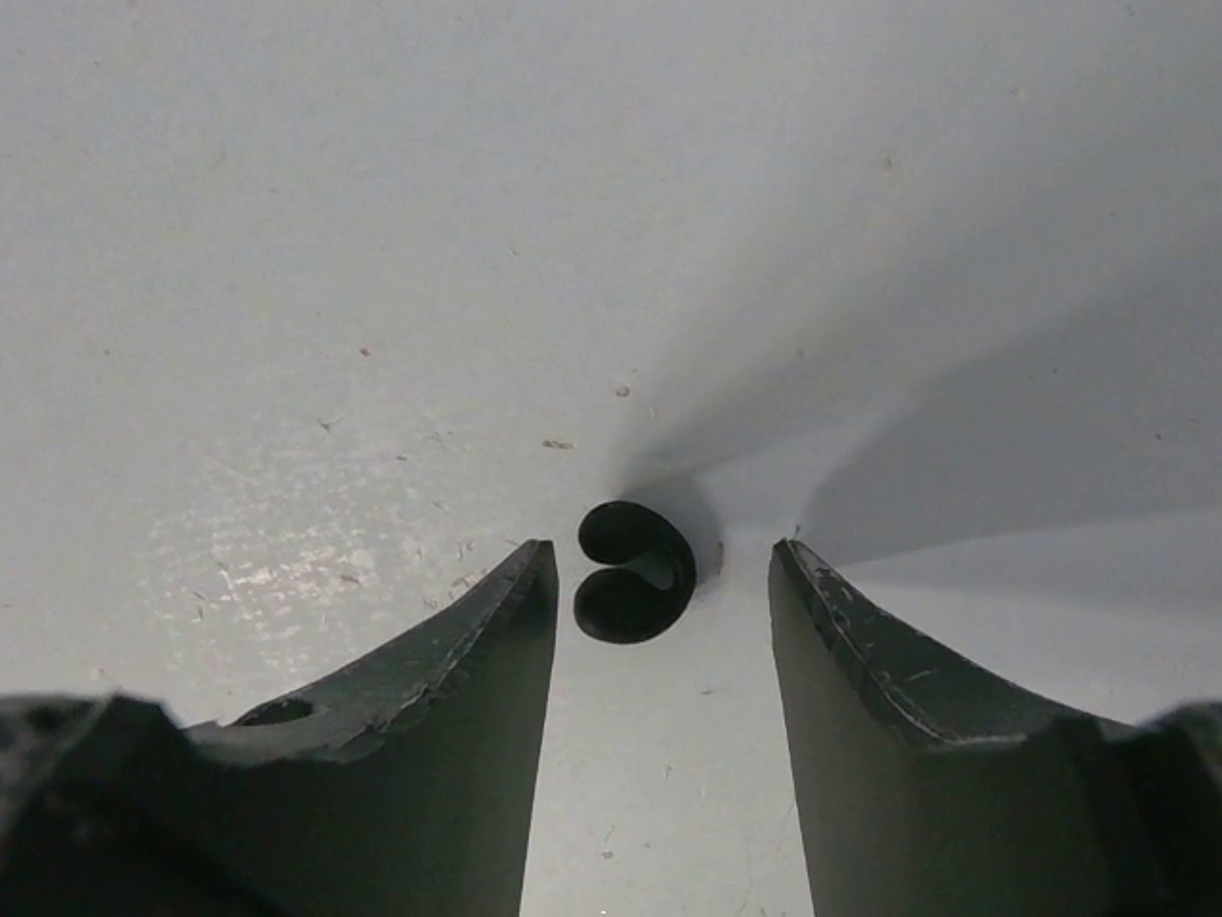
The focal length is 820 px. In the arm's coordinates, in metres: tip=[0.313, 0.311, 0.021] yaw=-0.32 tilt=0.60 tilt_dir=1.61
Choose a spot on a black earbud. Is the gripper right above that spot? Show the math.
Black earbud: at (632, 597)
Where the gripper would land: (666, 550)
Gap right in the picture ~ -0.005 m
Gap up in the picture ~ -0.009 m
Picture right, in the arm's axes = (cos(yaw), sin(yaw)) = (cos(-0.32), sin(-0.32)) = (0.949, -0.315)
Picture up, in the arm's axes = (-sin(yaw), cos(yaw)) = (0.315, 0.949)
Move = gap right * picture right + gap up * picture up = -0.005 * (0.949, -0.315) + (-0.009) * (0.315, 0.949) = (-0.008, -0.007) m
New position = tip + move = (0.313, 0.311) + (-0.008, -0.007) = (0.305, 0.304) m
Length of the move = sqrt((-0.008)**2 + (-0.007)**2) = 0.011 m
Lined up (within 0.02 m)? 0.011 < 0.02, so yes
